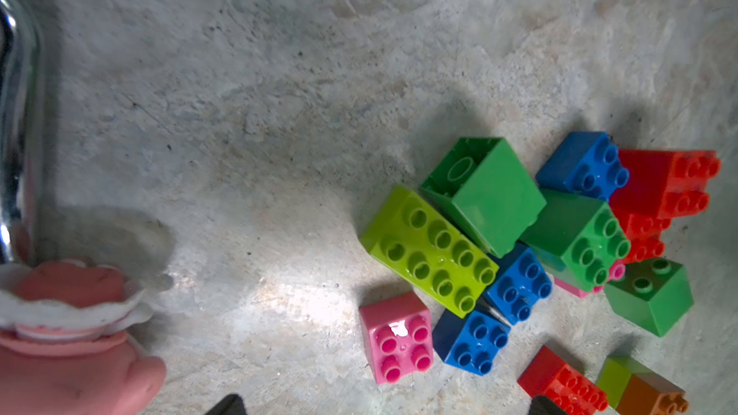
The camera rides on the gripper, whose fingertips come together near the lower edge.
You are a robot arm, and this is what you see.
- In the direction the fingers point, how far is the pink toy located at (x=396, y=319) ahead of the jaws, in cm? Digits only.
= 4.4
